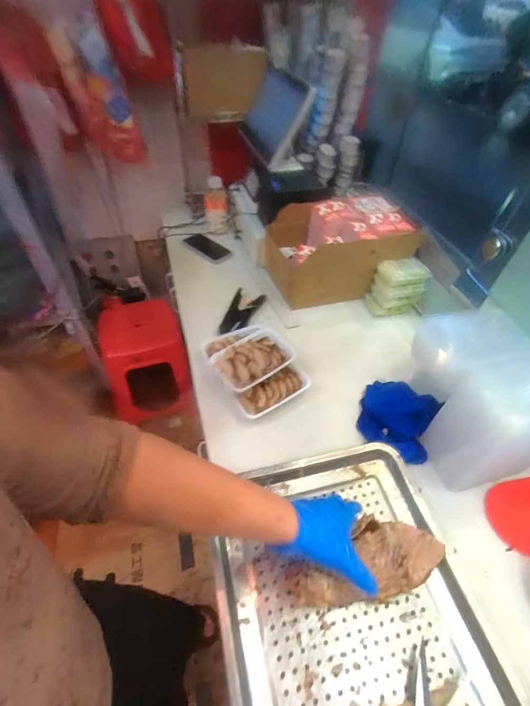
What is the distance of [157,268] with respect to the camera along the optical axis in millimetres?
1475

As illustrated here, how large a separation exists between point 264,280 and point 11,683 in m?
0.91

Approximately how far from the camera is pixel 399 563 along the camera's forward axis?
461 millimetres

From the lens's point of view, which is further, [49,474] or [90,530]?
[90,530]

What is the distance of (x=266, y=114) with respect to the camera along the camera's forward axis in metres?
0.92

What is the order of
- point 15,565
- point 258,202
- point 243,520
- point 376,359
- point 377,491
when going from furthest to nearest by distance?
point 258,202, point 376,359, point 377,491, point 243,520, point 15,565

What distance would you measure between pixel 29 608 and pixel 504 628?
600mm

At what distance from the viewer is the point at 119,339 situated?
1276mm

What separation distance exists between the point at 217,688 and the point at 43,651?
3.551 feet

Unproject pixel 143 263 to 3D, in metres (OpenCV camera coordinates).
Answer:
(-0.513, -0.379, 1.453)

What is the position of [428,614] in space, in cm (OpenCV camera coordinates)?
(22.3, 35.7, 46.8)

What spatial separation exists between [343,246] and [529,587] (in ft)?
2.27

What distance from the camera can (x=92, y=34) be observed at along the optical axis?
32.70 inches

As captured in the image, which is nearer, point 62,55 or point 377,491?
point 377,491

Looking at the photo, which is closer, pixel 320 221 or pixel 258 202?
pixel 320 221

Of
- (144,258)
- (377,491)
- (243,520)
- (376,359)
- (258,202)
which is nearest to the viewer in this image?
(243,520)

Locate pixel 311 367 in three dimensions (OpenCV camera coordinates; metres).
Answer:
(0.107, 0.034, 0.797)

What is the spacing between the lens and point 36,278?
1.04m

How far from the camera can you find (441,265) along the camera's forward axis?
90.3 centimetres

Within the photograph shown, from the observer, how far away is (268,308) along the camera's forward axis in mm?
910

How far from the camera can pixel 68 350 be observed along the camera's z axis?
1294 mm

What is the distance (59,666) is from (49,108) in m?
1.21

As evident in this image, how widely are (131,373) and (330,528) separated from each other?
1.02 metres
